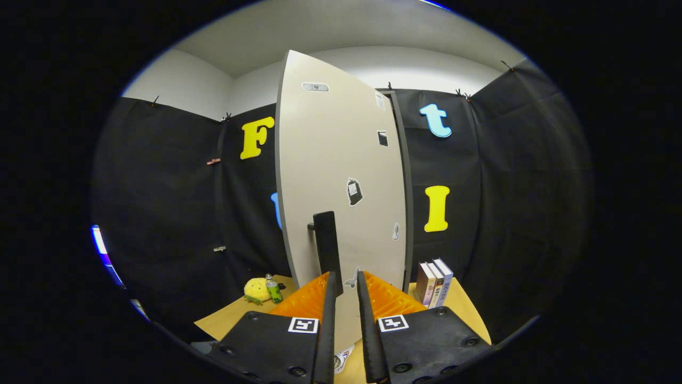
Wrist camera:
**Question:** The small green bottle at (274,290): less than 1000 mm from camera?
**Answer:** Yes.

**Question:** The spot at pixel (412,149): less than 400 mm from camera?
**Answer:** No.

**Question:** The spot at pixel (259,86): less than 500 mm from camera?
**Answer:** No.

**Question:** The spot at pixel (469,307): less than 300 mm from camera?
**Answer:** No.

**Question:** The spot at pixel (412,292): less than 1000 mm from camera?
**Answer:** Yes.

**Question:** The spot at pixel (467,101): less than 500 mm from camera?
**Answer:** No.

